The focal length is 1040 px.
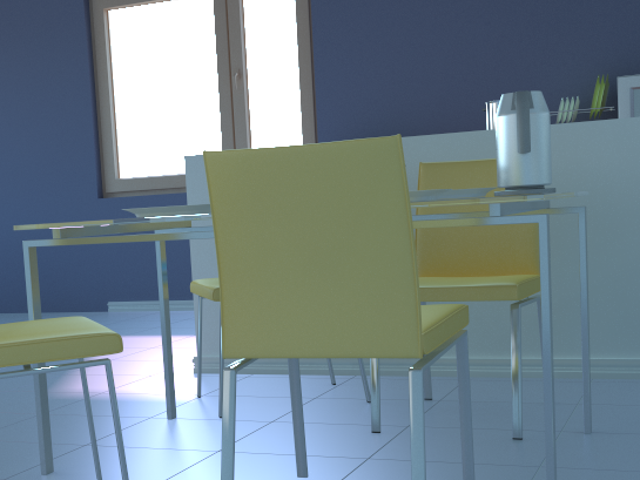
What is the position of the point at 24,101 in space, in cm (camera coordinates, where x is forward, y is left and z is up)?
(660, 189, 89)

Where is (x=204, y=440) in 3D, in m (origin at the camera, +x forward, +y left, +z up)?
(2.67, 0.30, -0.52)

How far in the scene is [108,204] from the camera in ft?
21.1

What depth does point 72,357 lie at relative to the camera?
1905 mm

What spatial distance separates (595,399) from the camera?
2998 millimetres

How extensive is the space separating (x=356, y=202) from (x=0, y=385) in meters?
2.44

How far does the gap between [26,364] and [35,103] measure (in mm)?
4986

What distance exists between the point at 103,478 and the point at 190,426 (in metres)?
0.55

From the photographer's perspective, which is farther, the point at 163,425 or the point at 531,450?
the point at 163,425

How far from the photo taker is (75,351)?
75.0 inches

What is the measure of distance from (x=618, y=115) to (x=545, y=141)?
2.88 metres

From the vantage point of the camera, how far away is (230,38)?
614 centimetres

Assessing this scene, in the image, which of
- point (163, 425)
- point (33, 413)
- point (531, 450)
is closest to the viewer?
point (531, 450)

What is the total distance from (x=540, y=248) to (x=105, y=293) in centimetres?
485

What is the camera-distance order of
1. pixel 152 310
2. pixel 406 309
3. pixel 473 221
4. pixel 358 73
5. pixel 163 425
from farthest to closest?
pixel 152 310
pixel 358 73
pixel 163 425
pixel 473 221
pixel 406 309

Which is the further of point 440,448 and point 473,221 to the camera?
point 440,448

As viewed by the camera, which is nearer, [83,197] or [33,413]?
[33,413]

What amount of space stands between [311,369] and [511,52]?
2586mm

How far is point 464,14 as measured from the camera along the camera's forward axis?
5.64 meters

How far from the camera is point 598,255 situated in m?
3.32

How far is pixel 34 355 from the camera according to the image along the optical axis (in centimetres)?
188

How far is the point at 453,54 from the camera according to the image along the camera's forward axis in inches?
223

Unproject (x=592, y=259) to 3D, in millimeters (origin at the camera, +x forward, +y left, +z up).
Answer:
(3328, -844, -66)
